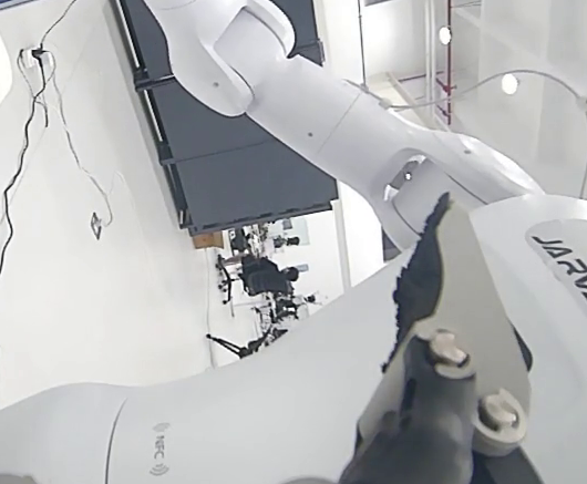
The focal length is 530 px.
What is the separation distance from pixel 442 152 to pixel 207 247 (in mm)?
4521

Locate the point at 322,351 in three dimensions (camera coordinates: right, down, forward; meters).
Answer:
(0.019, 0.075, 0.395)

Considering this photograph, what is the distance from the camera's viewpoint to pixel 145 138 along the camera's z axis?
3825mm

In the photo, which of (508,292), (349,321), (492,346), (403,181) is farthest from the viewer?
(403,181)

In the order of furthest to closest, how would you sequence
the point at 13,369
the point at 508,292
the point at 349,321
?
the point at 13,369 → the point at 349,321 → the point at 508,292

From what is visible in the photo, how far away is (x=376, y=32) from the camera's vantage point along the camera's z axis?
22.801 ft

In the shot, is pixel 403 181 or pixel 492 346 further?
pixel 403 181

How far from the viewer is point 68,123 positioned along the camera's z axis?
2.363 metres

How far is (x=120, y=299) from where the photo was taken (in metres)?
2.706

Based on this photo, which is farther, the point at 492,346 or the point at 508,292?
the point at 508,292

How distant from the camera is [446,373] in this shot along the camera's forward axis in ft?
0.300

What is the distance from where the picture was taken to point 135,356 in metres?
2.811

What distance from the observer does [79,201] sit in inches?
92.80

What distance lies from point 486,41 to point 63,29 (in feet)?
17.806

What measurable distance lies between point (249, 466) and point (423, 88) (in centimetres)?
763.3

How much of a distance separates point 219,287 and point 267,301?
1.728 feet

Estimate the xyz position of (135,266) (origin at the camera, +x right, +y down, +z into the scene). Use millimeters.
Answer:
(-916, 155, 3070)

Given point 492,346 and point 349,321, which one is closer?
point 492,346

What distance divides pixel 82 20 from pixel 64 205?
4.301ft

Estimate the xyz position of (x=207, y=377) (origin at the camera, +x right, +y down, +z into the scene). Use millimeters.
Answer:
(-68, 107, 432)

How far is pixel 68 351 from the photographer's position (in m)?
1.991

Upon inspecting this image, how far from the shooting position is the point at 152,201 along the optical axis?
12.181 feet

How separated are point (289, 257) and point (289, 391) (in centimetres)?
502.6
